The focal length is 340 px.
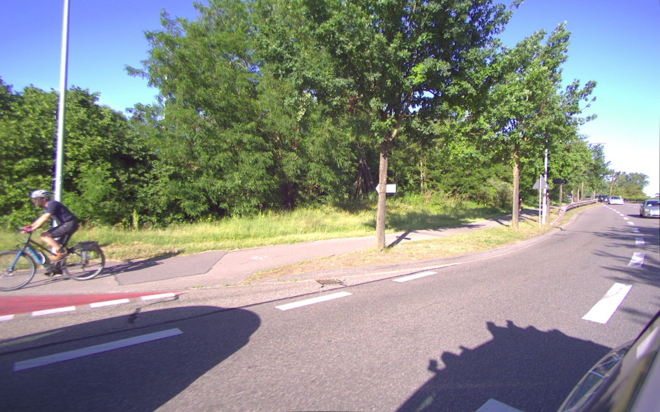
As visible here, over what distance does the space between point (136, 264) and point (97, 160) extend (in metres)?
6.41

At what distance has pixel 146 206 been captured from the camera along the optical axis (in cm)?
1379

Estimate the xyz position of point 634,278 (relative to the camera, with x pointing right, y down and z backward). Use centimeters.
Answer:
(630, 150, -696)

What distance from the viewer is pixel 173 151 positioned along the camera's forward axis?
14880mm

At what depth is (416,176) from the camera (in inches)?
1353

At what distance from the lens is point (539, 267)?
8113 mm

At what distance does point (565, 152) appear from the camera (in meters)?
22.7

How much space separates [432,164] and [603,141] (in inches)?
1465

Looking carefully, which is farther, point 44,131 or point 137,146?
point 137,146

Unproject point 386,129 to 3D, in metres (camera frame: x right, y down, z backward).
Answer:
(1.58, -1.79, -8.78)

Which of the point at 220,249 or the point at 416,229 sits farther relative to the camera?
the point at 416,229

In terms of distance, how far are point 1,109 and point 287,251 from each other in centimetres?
1185

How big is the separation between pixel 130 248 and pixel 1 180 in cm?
688

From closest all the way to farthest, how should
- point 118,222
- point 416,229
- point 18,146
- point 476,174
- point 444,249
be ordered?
point 444,249 < point 18,146 < point 118,222 < point 416,229 < point 476,174

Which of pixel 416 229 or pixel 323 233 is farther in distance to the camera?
pixel 416 229

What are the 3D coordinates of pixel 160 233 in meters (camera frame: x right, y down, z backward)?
(-5.64, 1.05, -11.67)

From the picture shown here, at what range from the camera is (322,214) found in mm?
18341

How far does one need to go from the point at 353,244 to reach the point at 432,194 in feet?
71.5

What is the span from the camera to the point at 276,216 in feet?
57.7

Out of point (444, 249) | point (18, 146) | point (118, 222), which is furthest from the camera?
point (118, 222)

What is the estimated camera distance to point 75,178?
1220cm

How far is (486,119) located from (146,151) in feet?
49.2

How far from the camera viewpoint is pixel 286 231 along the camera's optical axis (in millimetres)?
13263
